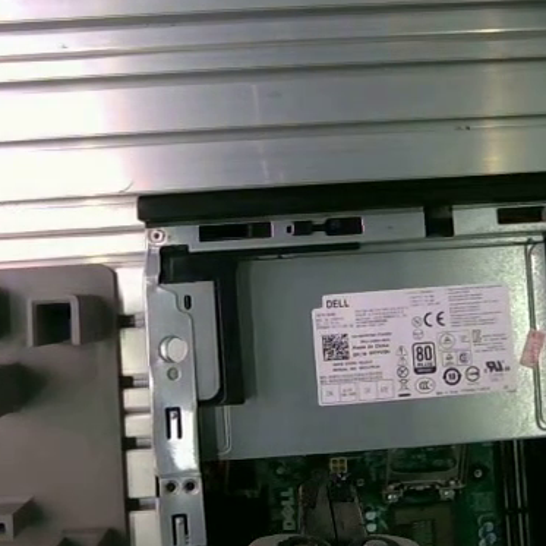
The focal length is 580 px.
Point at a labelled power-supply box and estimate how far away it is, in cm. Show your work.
Location: (390, 354)
Edge pixels: (244, 356), (529, 336)
Size in the image = sqrt((529 - 244)^2 + (356 - 336)^2) = 286 px
True size ≈ 11.1 cm
Depth = focal length * true size / size in the image = 580 * 11.1 / 286 = 22.5 cm
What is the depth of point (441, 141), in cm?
39.0
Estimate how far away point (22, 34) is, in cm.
38.5
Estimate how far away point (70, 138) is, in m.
0.384
